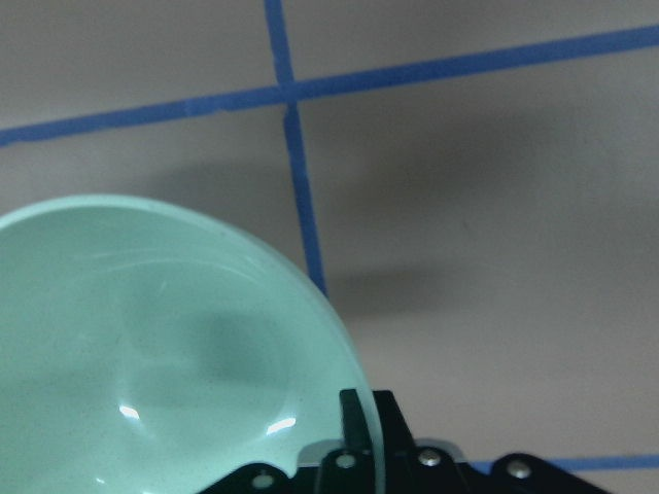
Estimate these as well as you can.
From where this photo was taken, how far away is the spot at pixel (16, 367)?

Roughly 171 millimeters.

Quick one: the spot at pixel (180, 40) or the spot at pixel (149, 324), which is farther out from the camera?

the spot at pixel (180, 40)

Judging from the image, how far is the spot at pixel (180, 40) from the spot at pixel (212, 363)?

178 millimeters or so.

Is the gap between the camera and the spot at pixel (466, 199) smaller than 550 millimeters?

Yep

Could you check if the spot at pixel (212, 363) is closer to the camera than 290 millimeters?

Yep

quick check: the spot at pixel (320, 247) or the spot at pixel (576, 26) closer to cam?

The spot at pixel (576, 26), it seems.

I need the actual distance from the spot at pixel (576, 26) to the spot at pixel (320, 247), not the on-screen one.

Roughly 171 millimeters.

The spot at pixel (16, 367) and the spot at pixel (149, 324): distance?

It's about 46 millimeters.

